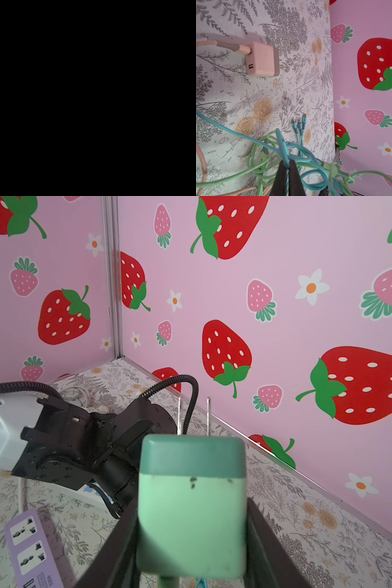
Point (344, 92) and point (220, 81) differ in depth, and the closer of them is point (220, 81).
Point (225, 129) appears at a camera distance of 12.7cm.
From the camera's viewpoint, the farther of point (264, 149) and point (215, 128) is point (264, 149).
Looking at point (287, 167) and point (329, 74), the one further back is point (329, 74).
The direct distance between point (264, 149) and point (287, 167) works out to 11.8cm.
